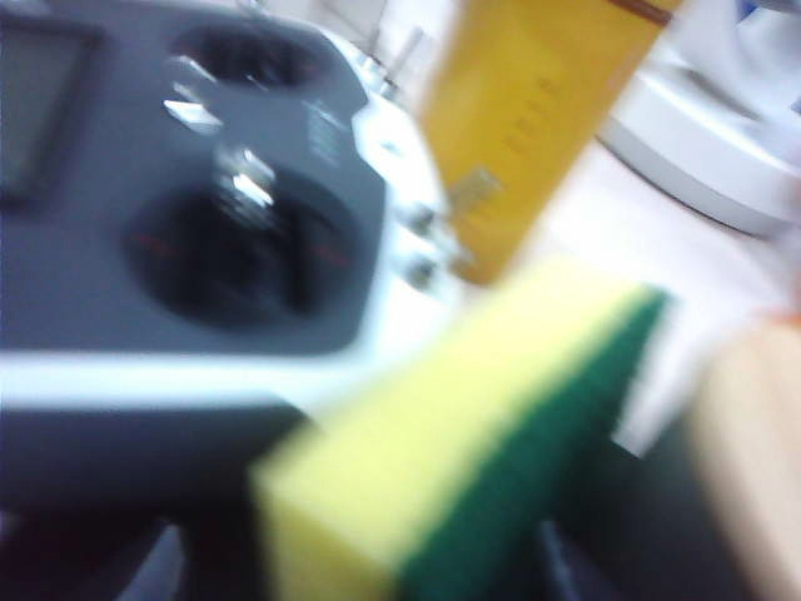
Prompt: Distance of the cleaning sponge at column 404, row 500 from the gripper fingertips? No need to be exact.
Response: around 2 centimeters

